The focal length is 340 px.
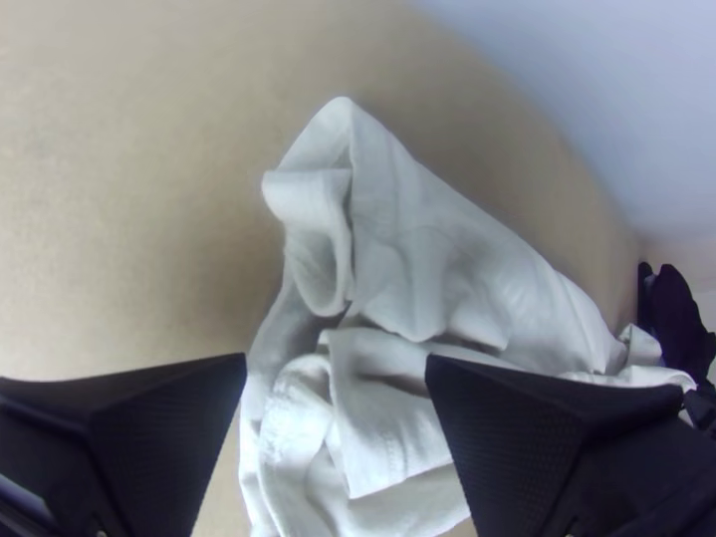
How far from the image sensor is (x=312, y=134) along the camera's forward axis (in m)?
0.143

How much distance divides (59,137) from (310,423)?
0.465 ft

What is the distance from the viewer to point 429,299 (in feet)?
0.391

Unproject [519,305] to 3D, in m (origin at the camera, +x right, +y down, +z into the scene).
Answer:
(0.100, 0.022, 0.195)

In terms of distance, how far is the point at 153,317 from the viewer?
105mm

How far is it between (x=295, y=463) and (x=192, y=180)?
11.0cm

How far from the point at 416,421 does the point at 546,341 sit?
0.169m

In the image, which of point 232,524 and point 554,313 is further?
point 554,313

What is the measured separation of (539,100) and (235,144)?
1.459ft

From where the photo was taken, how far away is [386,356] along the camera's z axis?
112 millimetres

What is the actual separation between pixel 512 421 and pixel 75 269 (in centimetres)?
13.8

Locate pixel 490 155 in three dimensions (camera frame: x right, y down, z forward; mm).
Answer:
(96, -81, 225)

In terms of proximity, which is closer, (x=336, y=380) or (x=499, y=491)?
(x=499, y=491)

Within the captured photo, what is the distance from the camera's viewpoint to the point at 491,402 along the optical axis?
71 mm

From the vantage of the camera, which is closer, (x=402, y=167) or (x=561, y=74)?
(x=402, y=167)

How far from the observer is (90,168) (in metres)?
0.094

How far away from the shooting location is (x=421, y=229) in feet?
0.414

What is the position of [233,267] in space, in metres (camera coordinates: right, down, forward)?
(-0.047, 0.000, 0.123)

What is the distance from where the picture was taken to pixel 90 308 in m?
0.092

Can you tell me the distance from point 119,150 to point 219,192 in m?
0.045

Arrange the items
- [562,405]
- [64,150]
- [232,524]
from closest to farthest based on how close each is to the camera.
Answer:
[562,405], [64,150], [232,524]

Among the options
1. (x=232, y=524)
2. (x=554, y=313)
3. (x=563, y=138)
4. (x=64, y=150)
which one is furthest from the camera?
(x=563, y=138)

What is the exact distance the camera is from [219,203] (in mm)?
122
